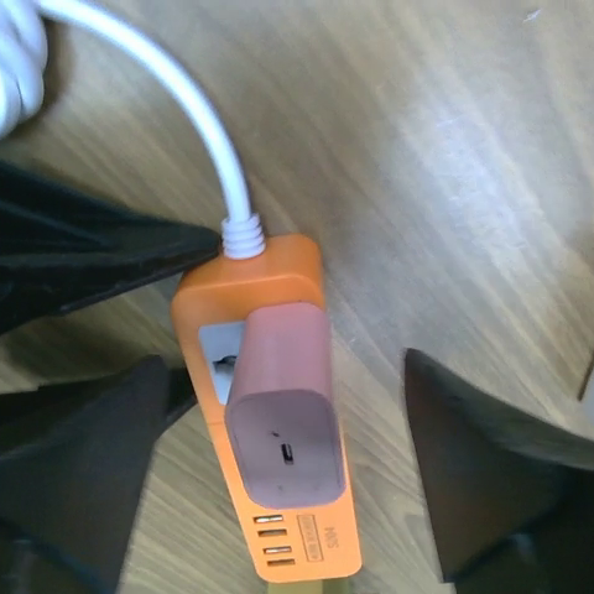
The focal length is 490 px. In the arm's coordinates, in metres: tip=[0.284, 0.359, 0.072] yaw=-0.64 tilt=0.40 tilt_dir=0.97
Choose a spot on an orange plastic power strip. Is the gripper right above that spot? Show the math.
Orange plastic power strip: pixel (307, 543)
Where the gripper would land: (283, 363)
Gap right in the picture ≈ 0.007 m
Gap up in the picture ≈ -0.108 m
Picture right, in the arm's axes = (cos(yaw), sin(yaw)) = (cos(-0.64), sin(-0.64)) = (0.802, -0.597)
Picture up, in the arm's axes = (-sin(yaw), cos(yaw)) = (0.597, 0.802)
Move = gap right * picture right + gap up * picture up = 0.007 * (0.802, -0.597) + (-0.108) * (0.597, 0.802) = (-0.059, -0.091) m
New position = tip + move = (0.284, 0.359) + (-0.059, -0.091) = (0.225, 0.268) m
Length of the move = sqrt((-0.059)^2 + (-0.091)^2) = 0.108 m
Lined up (within 0.02 m)? 0.108 >= 0.02, so no
